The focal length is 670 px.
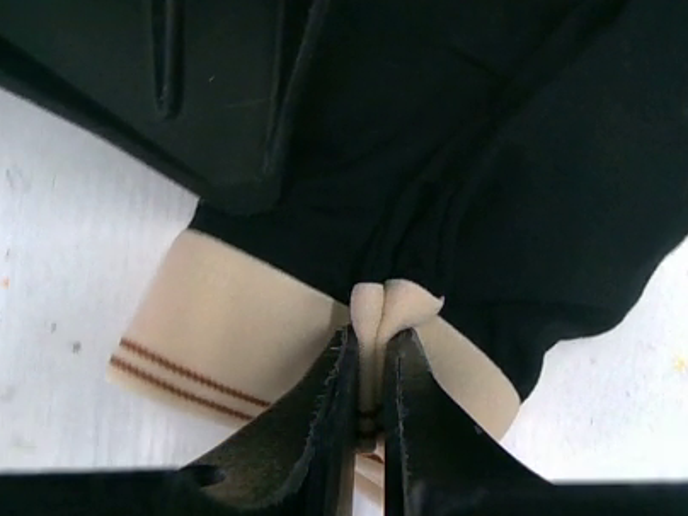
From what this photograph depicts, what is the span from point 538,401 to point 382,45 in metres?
0.10

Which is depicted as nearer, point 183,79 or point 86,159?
point 183,79

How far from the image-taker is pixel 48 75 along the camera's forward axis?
10.1 centimetres

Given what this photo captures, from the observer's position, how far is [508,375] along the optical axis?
15.2 centimetres

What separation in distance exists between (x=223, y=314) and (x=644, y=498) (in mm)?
123

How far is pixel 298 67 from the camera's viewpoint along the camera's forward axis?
0.11 meters

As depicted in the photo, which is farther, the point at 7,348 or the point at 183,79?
the point at 7,348

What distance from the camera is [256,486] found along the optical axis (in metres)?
0.07

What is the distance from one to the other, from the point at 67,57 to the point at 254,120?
3.2cm

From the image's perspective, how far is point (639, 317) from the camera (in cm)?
17.0

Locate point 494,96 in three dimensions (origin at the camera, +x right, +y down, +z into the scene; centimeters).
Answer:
(3.6, -3.9, 15.5)

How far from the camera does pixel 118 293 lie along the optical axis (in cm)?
16.0

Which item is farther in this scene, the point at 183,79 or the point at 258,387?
the point at 258,387

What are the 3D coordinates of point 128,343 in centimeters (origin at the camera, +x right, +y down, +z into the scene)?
(-4.6, 1.8, 14.9)

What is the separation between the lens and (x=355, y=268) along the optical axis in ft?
0.49

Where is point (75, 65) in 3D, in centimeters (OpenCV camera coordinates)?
(-4.0, -2.9, 10.1)

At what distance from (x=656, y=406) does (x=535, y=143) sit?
0.08 meters

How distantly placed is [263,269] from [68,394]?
0.06m

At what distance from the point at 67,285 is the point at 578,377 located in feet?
0.42

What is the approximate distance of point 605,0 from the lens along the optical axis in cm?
15.5

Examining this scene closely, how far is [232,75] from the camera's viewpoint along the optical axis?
11.2 cm
